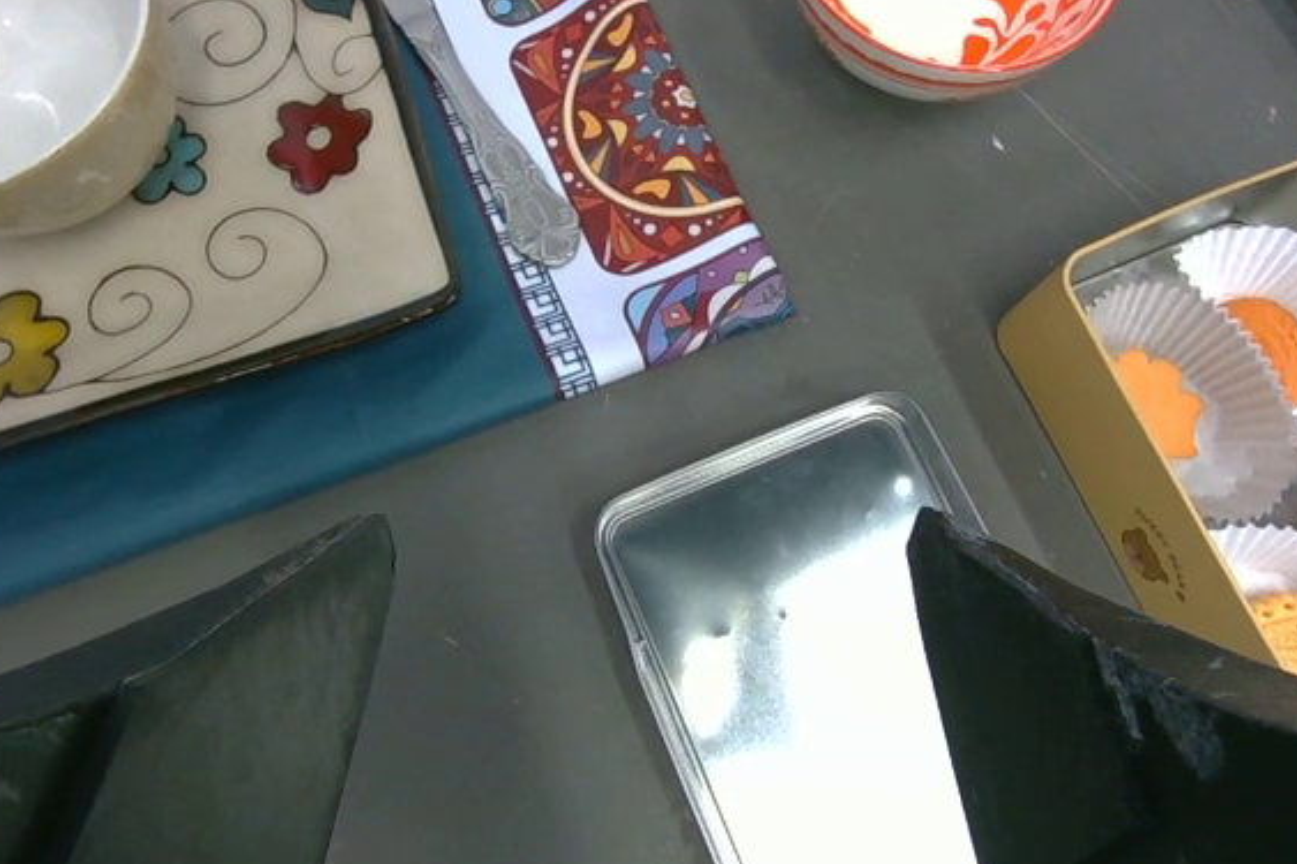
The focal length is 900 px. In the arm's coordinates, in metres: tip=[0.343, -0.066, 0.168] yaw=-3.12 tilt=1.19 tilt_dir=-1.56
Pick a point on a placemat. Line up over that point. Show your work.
Placemat: pixel (17, 521)
Going straight down, the gripper lands at: (641, 625)
Gap right in the picture ≈ -0.201 m
Gap up in the picture ≈ 0.030 m
Picture right, in the arm's axes = (cos(yaw), sin(yaw)) = (cos(-3.12), sin(-3.12)) = (-1.000, -0.022)
Picture up, in the arm's axes = (-sin(yaw), cos(yaw)) = (0.022, -1.000)
Move = gap right × picture right + gap up × picture up = -0.201 × (-1.000, -0.022) + 0.030 × (0.022, -1.000) = (0.202, -0.026) m
Target = tip + move = (0.343, -0.066) + (0.202, -0.026) = (0.545, -0.092) m
Length of the move = √(0.202² + (-0.026)²) = 0.204 m
Already lined up (within 0.02 m)? 0.204 ≥ 0.02, so no
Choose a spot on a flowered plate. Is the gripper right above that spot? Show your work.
Flowered plate: pixel (277, 240)
Going straight down, the gripper lands at: (641, 625)
Gap right in the picture ≈ -0.125 m
Gap up in the picture ≈ 0.126 m
Picture right, in the arm's axes = (cos(yaw), sin(yaw)) = (cos(-3.12), sin(-3.12)) = (-1.000, -0.022)
Picture up, in the arm's axes = (-sin(yaw), cos(yaw)) = (0.022, -1.000)
Move = gap right × picture right + gap up × picture up = -0.125 × (-1.000, -0.022) + 0.126 × (0.022, -1.000) = (0.128, -0.123) m
Target = tip + move = (0.343, -0.066) + (0.128, -0.123) = (0.471, -0.189) m
Length of the move = √(0.128² + (-0.123)²) = 0.178 m
Lined up (within 0.02 m)? 0.178 ≥ 0.02, so no
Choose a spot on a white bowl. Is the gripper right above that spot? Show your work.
White bowl: pixel (33, 74)
Going straight down, the gripper lands at: (641, 625)
Gap right in the picture ≈ -0.212 m
Gap up in the picture ≈ 0.182 m
Picture right, in the arm's axes = (cos(yaw), sin(yaw)) = (cos(-3.12), sin(-3.12)) = (-1.000, -0.022)
Picture up, in the arm's axes = (-sin(yaw), cos(yaw)) = (0.022, -1.000)
Move = gap right × picture right + gap up × picture up = -0.212 × (-1.000, -0.022) + 0.182 × (0.022, -1.000) = (0.216, -0.177) m
Target = tip + move = (0.343, -0.066) + (0.216, -0.177) = (0.559, -0.243) m
Length of the move = √(0.216² + (-0.177)²) = 0.279 m
Lined up (within 0.02 m)? 0.279 ≥ 0.02, so no
